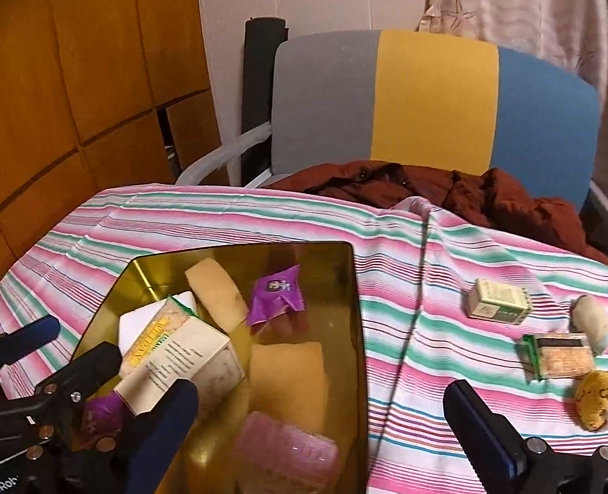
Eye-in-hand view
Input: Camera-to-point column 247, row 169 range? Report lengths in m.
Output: 1.253 m.
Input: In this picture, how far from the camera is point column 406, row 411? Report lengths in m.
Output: 0.197 m.
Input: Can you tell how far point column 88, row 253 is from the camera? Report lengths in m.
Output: 0.475 m.
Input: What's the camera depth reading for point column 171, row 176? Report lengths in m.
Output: 1.238 m.
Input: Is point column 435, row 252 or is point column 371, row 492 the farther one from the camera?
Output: Point column 435, row 252.
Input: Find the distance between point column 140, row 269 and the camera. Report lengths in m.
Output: 0.338 m.
